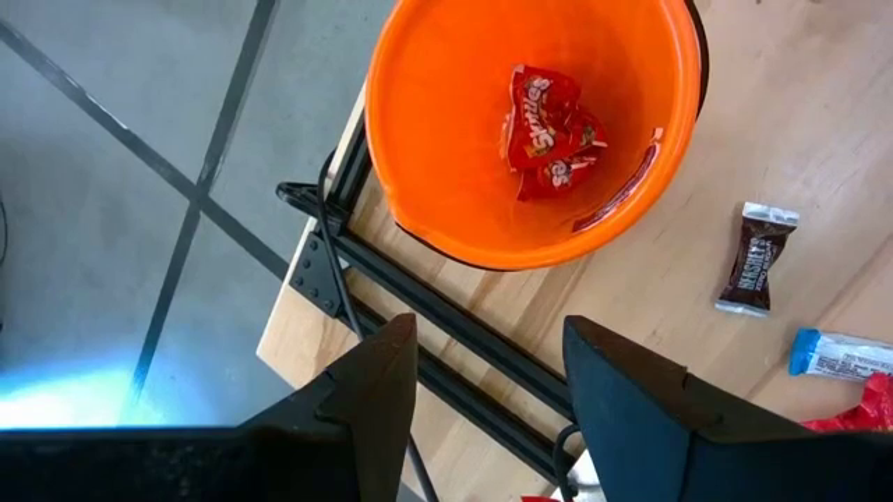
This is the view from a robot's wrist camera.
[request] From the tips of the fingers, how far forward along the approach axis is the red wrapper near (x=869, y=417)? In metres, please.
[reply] 0.128 m
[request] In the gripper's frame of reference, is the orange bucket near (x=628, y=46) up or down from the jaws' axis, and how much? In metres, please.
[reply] Up 0.079 m
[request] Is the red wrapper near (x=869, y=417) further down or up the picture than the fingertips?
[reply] Down
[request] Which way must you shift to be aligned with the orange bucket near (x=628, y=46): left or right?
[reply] Right
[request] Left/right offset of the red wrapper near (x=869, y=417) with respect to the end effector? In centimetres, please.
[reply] Right 24.6 cm
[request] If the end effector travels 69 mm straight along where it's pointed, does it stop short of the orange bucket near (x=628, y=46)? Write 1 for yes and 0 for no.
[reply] 1
